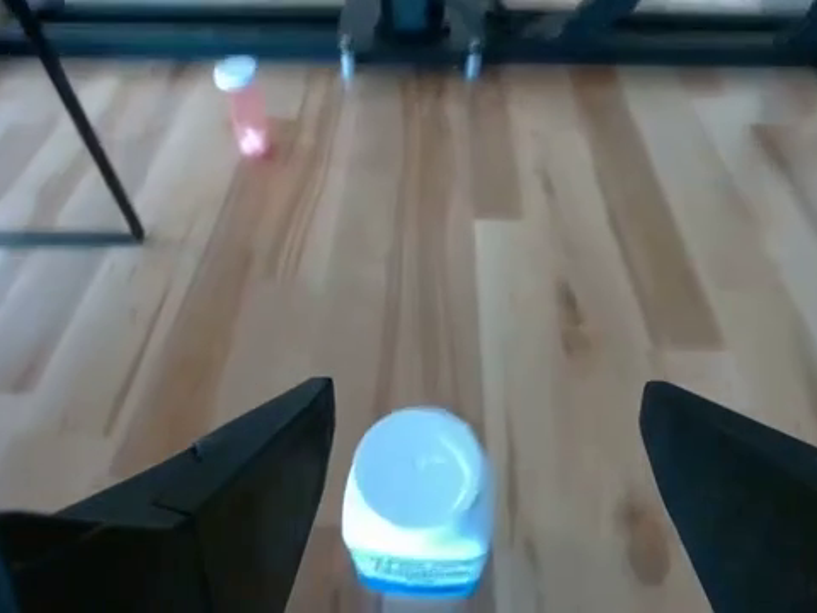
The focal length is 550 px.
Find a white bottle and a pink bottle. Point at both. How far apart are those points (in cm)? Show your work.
White bottle: at (421, 492), depth ≈ 15.9 cm
Pink bottle: at (235, 70), depth ≈ 35.3 cm
Offset across the image ≈ 24.5 cm
Depth offset = 35.3 − 15.9 = 19.4 cm
Distance = √(offset across the image² + depth offset²) = √(24.5² + 19.4²) = 31.3 cm
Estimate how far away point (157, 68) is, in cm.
46.9
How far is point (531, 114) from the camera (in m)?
0.435
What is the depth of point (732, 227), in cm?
35.7
